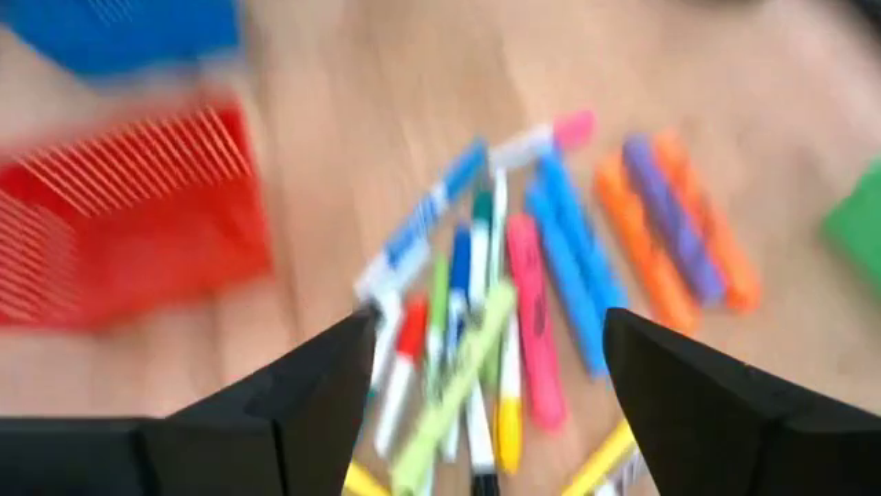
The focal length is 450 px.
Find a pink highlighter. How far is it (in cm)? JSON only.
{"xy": [525, 247], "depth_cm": 27.2}
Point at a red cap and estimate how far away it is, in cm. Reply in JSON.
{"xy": [410, 339], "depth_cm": 25.8}
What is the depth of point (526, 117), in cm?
32.9
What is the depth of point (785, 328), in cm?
26.9
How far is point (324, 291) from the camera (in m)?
0.276
